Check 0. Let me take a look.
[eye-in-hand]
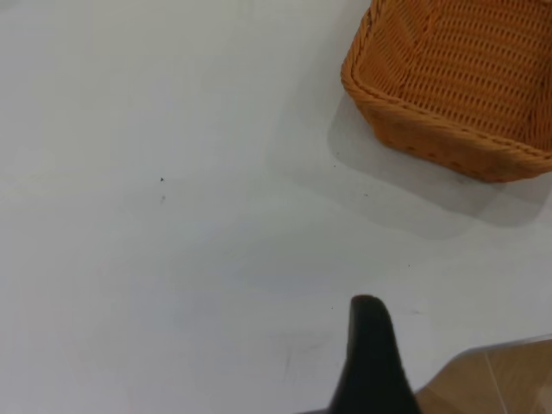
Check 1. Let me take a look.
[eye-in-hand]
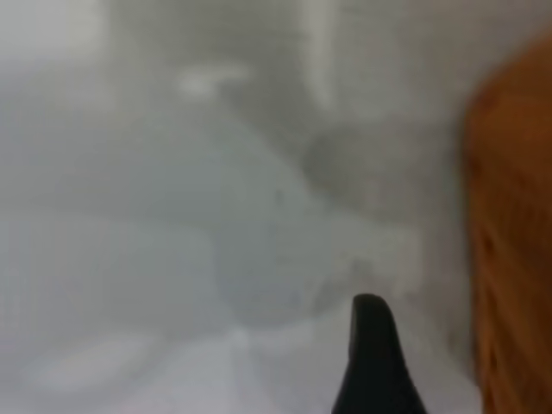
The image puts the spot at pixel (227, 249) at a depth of 0.157 m.
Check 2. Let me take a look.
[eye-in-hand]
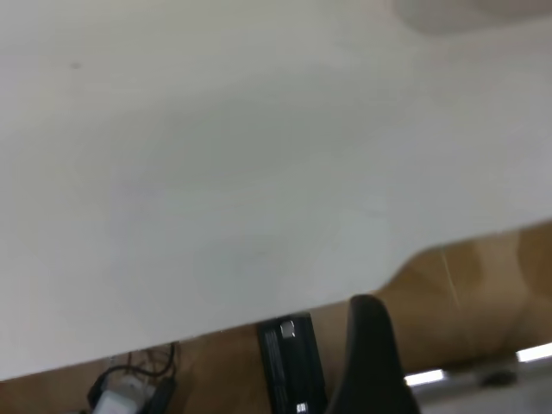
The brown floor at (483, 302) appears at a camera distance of 1.182 m.
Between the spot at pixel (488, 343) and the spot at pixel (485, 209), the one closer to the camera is the spot at pixel (485, 209).
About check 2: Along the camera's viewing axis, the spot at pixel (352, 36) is 0.433 m out.
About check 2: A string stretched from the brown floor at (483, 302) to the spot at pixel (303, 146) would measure 0.913 m.
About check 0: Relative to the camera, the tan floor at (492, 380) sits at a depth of 0.405 m.
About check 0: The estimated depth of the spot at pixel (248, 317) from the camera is 0.437 m.
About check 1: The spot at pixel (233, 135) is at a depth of 0.146 m.
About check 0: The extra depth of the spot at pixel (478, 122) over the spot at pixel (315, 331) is 0.069 m.
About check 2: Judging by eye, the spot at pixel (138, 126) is 0.419 m from the camera.
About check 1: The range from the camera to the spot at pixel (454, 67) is 0.156 m.
